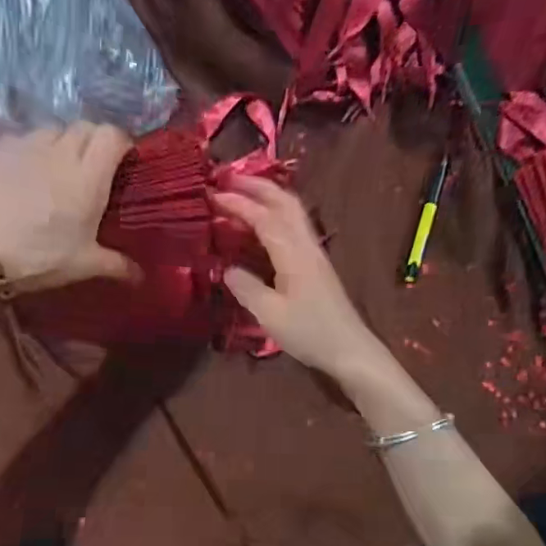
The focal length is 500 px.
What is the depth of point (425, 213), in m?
0.447
